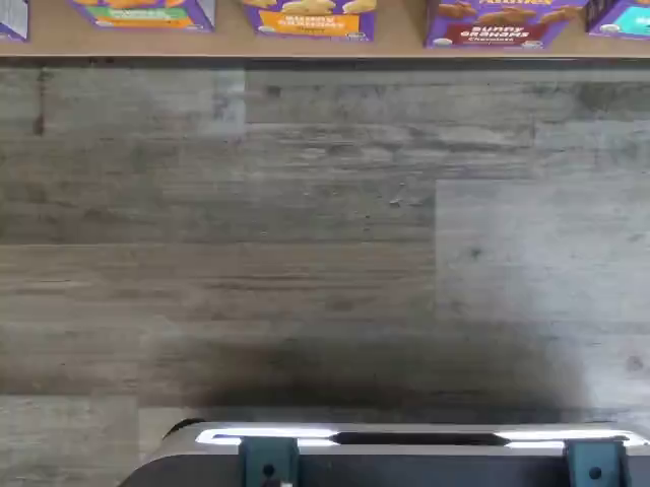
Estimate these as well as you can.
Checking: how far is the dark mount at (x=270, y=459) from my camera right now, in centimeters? About 46.0 centimeters.
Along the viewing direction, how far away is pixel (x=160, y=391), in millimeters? About 801 millimeters.
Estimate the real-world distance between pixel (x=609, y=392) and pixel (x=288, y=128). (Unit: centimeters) About 53.3 centimeters.
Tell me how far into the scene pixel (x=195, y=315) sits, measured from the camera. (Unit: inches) About 31.4 inches.
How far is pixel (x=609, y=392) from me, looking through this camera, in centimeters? About 78.7 centimeters.
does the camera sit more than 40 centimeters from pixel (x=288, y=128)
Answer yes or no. Yes.
